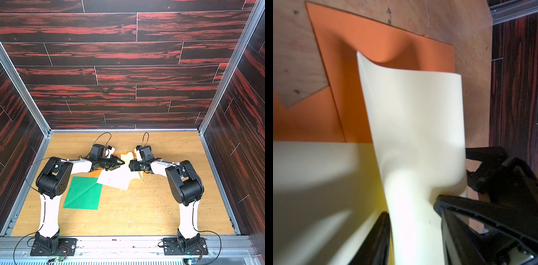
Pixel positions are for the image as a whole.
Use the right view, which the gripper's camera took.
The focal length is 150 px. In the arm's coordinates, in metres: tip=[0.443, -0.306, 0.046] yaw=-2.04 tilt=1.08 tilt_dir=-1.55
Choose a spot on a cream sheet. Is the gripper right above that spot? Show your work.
Cream sheet: pixel (414, 114)
Going straight down, the gripper lands at: (395, 211)
Offset right in the image ≈ 0.010 m
Offset up in the image ≈ 0.062 m
Image right, in the arm's axes = (cos(yaw), sin(yaw)) = (cos(-2.04), sin(-2.04)) = (-0.452, -0.892)
Image up, in the arm's axes = (-sin(yaw), cos(yaw)) = (0.892, -0.452)
Move = offset right × image right + offset up × image up = 0.010 × (-0.452, -0.892) + 0.062 × (0.892, -0.452) = (0.051, -0.037) m
Goal = tip + move = (0.443, -0.306) + (0.051, -0.037) = (0.494, -0.343) m
Distance to move = √(0.051² + (-0.037)²) = 0.063 m
Lined up (within 0.02 m)? 0.063 ≥ 0.02, so no
